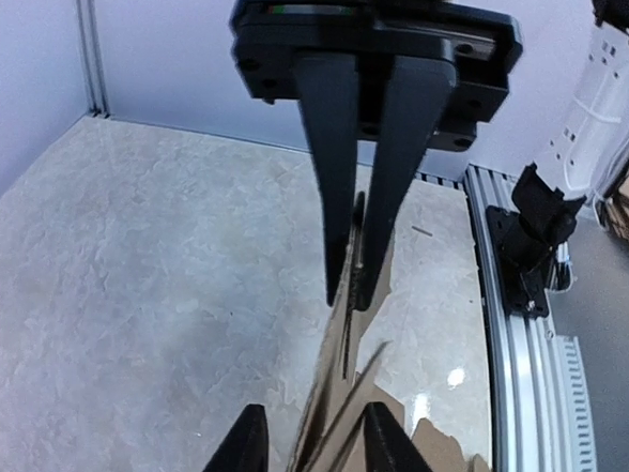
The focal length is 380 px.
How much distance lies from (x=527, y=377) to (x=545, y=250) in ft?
0.541

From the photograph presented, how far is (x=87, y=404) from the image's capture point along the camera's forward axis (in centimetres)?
28.6

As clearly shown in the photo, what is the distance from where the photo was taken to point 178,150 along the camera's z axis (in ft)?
1.828

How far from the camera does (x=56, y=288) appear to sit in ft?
1.186

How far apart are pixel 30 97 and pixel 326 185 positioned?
62.6 centimetres

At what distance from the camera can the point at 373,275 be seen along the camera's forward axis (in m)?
0.118

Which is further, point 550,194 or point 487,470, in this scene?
point 550,194

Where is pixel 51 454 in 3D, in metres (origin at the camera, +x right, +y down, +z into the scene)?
(-0.238, 0.200, 0.245)

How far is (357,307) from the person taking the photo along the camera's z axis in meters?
0.123

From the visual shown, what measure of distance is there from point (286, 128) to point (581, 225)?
1.885 ft

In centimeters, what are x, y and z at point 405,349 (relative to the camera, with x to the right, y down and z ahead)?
(9.7, 12.0, 38.2)

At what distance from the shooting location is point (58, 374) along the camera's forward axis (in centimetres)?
29.8

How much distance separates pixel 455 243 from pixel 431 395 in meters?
0.229

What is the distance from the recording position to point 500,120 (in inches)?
22.44

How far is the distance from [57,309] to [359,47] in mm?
407

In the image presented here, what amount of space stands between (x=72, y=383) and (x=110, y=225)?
21.3 centimetres

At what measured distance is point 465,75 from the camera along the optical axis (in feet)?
0.380

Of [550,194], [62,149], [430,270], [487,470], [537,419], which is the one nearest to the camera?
[487,470]

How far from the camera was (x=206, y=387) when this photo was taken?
1.062 feet

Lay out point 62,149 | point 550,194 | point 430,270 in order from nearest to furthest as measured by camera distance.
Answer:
point 550,194 < point 430,270 < point 62,149

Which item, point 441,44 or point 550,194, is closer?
point 441,44

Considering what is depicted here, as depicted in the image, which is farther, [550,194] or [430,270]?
[430,270]

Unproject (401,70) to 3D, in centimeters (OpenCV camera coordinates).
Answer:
(2.5, -4.7, 10.0)
